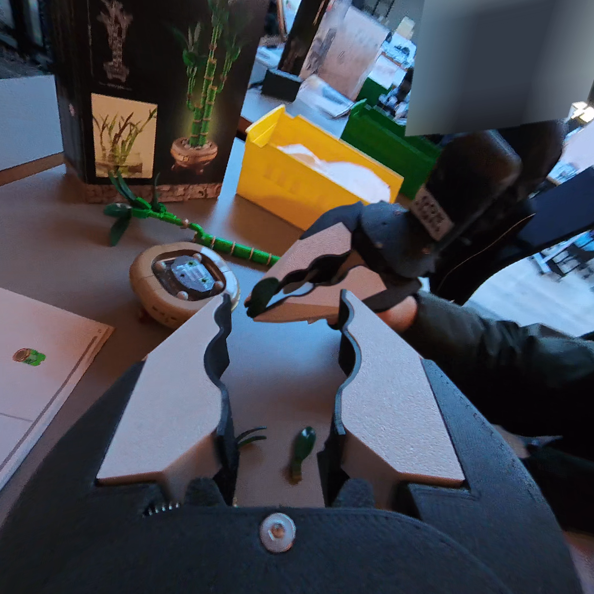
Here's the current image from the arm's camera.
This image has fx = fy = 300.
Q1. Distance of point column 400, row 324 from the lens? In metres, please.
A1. 0.329 m

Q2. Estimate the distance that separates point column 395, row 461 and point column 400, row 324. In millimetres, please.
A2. 281 mm

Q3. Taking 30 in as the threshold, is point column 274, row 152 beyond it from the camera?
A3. No

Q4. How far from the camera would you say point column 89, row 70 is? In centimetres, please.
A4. 28.7 cm

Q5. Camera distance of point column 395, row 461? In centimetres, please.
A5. 6.3 cm

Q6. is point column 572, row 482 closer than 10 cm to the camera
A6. No

